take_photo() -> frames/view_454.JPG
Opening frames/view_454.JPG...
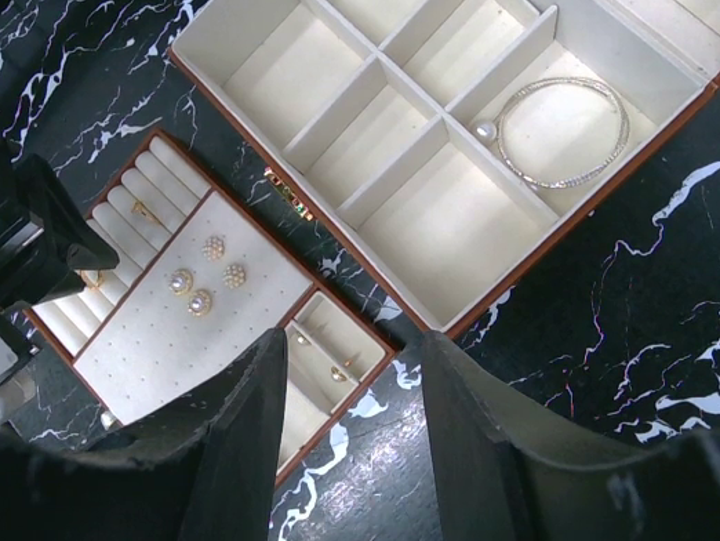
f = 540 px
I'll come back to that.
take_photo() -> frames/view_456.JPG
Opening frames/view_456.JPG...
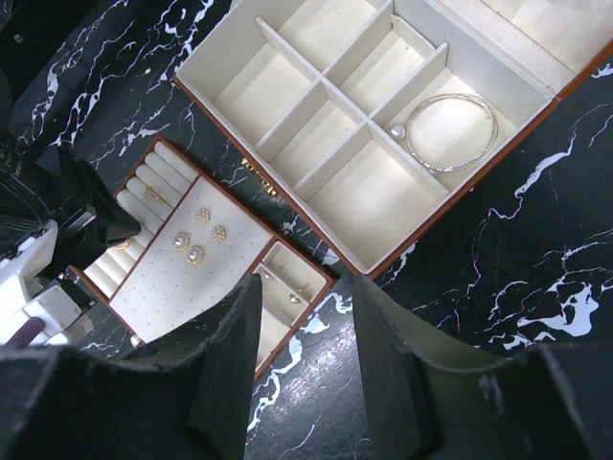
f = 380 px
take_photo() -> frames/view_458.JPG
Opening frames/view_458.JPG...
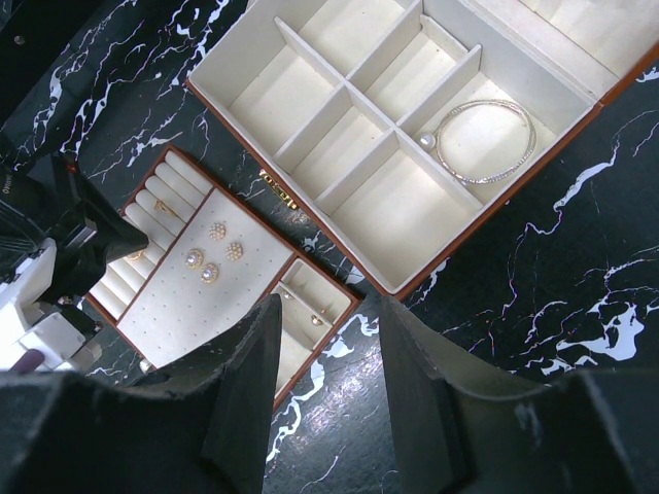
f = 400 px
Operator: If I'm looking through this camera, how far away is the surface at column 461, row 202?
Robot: 11.5 inches
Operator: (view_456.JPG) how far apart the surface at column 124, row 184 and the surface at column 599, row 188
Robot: 15.8 inches
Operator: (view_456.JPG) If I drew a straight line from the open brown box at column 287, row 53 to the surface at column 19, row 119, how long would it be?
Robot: 12.8 inches
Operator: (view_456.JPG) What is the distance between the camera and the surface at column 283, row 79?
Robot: 13.4 inches
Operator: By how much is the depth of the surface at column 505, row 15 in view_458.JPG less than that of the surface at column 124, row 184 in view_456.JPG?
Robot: 4.1 inches
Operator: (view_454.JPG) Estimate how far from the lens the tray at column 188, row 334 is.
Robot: 13.0 inches
